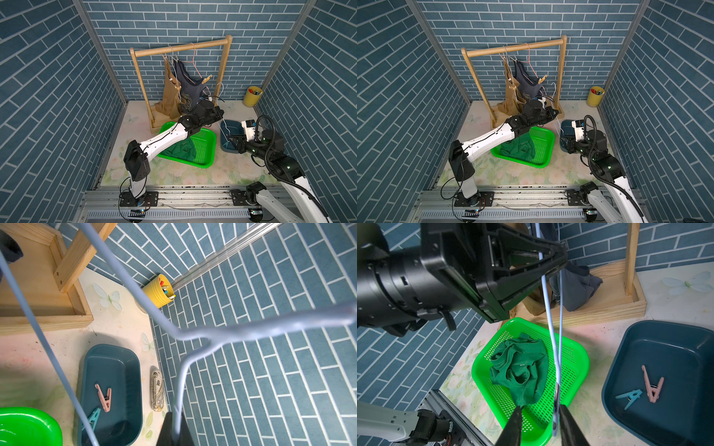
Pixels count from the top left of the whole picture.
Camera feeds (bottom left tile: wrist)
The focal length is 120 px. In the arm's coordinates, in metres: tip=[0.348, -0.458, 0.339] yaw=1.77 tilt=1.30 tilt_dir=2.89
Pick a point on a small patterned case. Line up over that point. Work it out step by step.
Small patterned case: at (157, 390)
Where the gripper would land: (55, 423)
Error right in the image ≈ 0.308 m
Error up in the image ≈ 0.115 m
Image right, in the arm's axes = (cos(yaw), sin(yaw)) = (cos(1.77), sin(1.77)) = (-0.198, 0.980)
Image up, in the arm's axes = (-sin(yaw), cos(yaw)) = (-0.980, -0.198)
Move = error right * image right + error up * image up = 0.308 * (-0.198, 0.980) + 0.115 * (-0.980, -0.198) = (-0.174, 0.279) m
New position = tip + move = (0.348, -0.458) + (-0.174, 0.279) = (0.174, -0.179) m
Length of the move = sqrt((-0.174)^2 + 0.279^2) = 0.329 m
Already lined up (within 0.02 m)? 0.329 >= 0.02, so no
